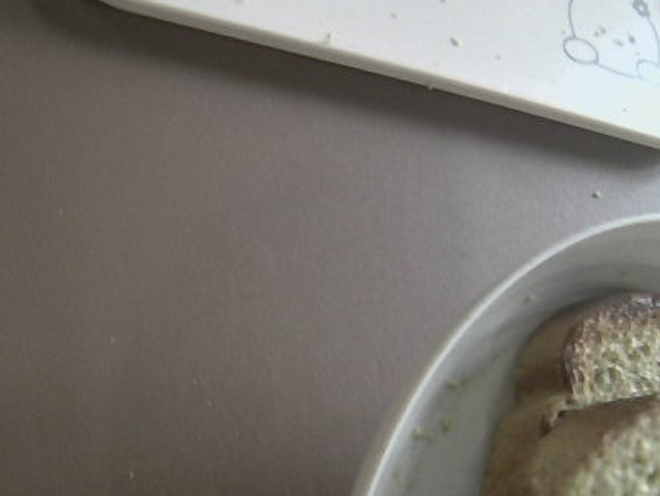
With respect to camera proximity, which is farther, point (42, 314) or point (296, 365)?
point (296, 365)

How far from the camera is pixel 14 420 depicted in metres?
0.201

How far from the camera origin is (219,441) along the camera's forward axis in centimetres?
22.2

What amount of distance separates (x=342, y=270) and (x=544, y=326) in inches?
3.48

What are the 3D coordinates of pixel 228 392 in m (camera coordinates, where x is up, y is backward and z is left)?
(-0.047, -0.227, 0.033)

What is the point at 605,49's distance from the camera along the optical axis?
0.345 meters

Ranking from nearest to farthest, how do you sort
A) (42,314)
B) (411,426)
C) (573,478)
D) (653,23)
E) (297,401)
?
(573,478), (411,426), (42,314), (297,401), (653,23)

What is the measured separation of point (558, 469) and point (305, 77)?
177 mm

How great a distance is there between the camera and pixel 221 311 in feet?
0.770

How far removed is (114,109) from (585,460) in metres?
0.182

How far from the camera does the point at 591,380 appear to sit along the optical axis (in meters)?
0.169

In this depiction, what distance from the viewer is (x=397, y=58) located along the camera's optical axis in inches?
11.62

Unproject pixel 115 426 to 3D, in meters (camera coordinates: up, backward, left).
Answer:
(-0.054, -0.211, 0.065)

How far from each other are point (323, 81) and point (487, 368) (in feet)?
0.467

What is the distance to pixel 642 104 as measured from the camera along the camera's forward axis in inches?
13.51

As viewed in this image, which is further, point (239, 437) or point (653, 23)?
point (653, 23)

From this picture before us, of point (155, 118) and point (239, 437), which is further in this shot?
point (155, 118)

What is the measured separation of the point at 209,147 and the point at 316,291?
6.4 centimetres

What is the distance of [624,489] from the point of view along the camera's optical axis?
0.153 m

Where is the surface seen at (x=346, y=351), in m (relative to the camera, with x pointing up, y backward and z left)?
(-0.036, -0.248, -0.006)

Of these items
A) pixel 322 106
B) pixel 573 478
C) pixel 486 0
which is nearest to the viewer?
pixel 573 478

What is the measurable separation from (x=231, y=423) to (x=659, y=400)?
4.87 inches

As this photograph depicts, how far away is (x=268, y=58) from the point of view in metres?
0.274
